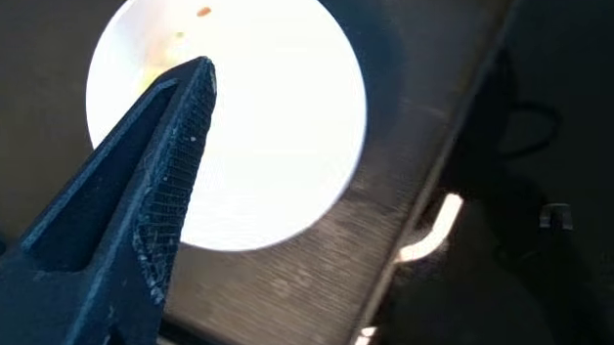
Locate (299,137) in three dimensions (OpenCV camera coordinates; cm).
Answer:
(-0.3, -1.6, 28.1)

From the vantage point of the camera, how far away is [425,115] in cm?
30.1

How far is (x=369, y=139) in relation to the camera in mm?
309

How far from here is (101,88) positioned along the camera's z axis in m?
0.293

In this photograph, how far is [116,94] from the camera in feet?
0.973

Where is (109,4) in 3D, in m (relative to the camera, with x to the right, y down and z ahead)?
(-0.099, -0.085, 0.327)

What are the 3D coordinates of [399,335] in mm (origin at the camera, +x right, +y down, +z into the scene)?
(49, 84, 333)

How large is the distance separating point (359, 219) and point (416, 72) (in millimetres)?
78

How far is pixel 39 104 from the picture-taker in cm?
34.7

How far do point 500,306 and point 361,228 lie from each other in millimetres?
81

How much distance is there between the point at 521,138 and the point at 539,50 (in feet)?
0.143

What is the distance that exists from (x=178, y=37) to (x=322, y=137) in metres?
0.081

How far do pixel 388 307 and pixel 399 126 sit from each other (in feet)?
0.312

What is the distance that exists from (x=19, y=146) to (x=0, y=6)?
0.241ft

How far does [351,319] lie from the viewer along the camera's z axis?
1.077ft

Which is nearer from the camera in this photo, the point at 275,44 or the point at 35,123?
the point at 275,44

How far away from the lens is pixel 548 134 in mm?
296

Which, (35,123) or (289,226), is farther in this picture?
(35,123)

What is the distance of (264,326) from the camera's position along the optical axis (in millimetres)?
340

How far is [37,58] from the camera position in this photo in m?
0.342
